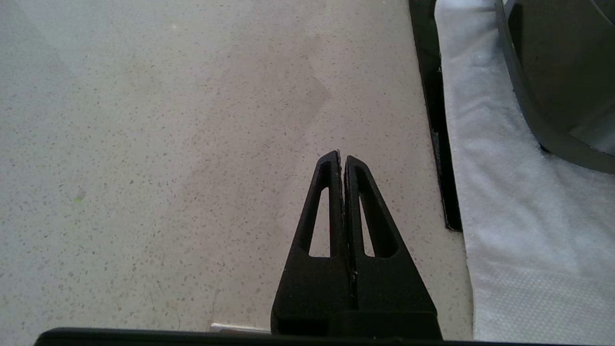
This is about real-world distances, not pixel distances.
Distance between point column 553, row 151 and point column 60, row 265 please
486 mm
Who's farther from the camera here, point column 137, row 236 or point column 432, row 143?
point column 432, row 143
Point column 587, row 289 vs point column 553, row 151: is the first one nearer the camera?
yes
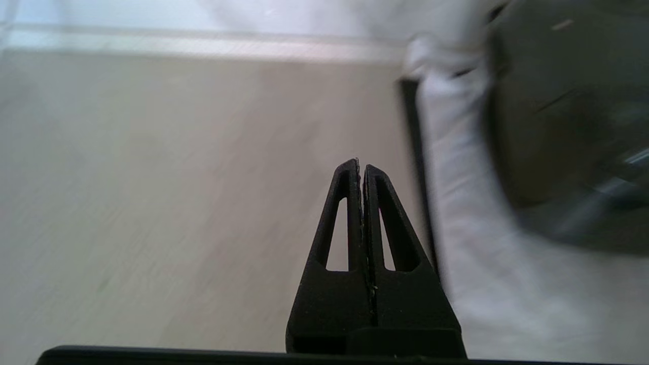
Distance between point column 22, row 152 and point column 127, row 200 please
181 mm
Point column 202, row 158 vs point column 46, row 87: is the first one nearer the camera?
yes
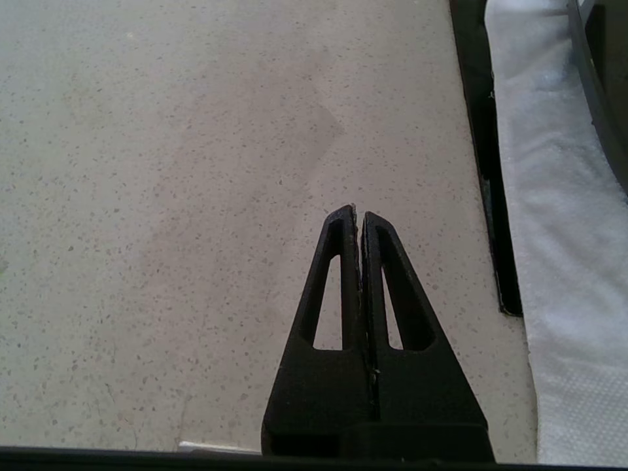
Distance between point column 237, row 97 and point column 439, row 222 please
211 mm
Point column 460, row 222 vs point column 237, row 97: is the first one nearer the camera?
yes
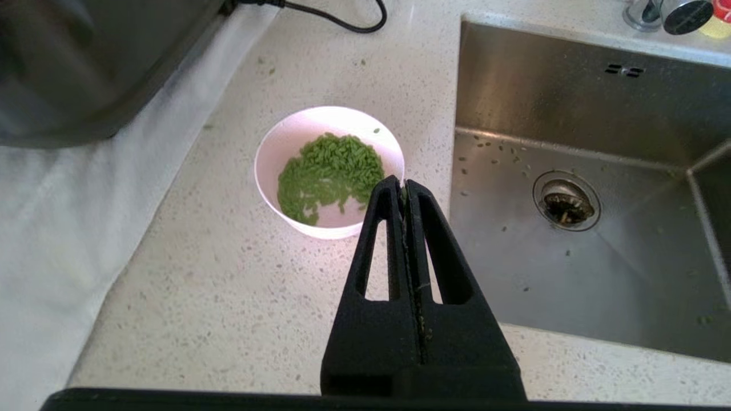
Distance between point column 220, row 299 and point column 686, row 147 please
753 mm
Point column 220, row 299 vs point column 368, row 73: is the first one nearer the camera?
yes
